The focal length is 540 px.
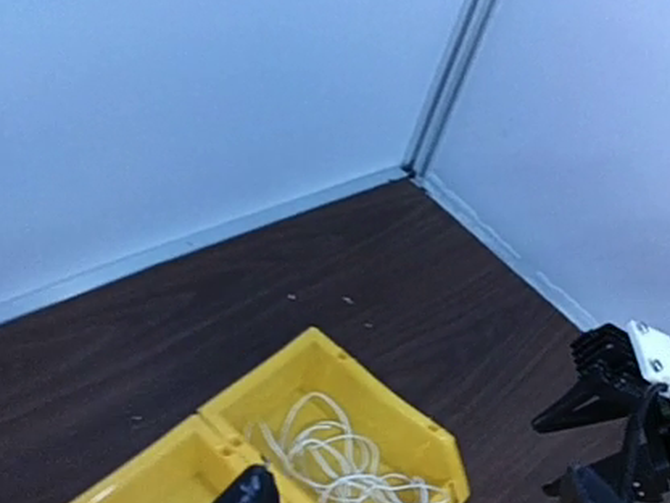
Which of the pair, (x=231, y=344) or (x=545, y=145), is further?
(x=545, y=145)

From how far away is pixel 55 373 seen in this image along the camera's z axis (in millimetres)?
426

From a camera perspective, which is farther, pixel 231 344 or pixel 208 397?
pixel 231 344

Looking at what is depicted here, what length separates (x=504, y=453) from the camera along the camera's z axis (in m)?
0.463

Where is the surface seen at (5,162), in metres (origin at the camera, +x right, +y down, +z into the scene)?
(-0.272, -0.067, 0.386)

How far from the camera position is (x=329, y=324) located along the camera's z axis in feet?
1.751

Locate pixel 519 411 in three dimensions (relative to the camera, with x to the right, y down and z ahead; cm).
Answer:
(17.8, 16.1, 50.0)

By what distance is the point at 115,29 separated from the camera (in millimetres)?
377

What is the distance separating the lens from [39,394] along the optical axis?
0.409 metres

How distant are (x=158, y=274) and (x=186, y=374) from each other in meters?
0.119

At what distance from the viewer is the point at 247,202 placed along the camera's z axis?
61.8cm

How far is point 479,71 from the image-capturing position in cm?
66.1

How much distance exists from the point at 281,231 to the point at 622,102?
41.3 centimetres

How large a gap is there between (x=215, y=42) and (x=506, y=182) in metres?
0.423

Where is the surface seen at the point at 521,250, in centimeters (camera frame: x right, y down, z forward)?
(25.1, 0.0, 70.3)

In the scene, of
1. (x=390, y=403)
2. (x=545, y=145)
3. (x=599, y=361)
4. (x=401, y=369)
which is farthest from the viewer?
(x=545, y=145)

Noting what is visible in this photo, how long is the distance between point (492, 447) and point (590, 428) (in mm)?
122

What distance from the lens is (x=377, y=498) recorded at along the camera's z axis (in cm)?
40.8

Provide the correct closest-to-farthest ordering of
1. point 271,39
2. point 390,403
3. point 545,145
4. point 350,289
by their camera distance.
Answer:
point 390,403 < point 271,39 < point 350,289 < point 545,145

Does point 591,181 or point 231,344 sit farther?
point 591,181

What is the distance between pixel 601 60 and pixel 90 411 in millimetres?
620

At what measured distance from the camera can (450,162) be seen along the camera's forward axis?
748 millimetres

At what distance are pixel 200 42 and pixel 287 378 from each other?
289 mm
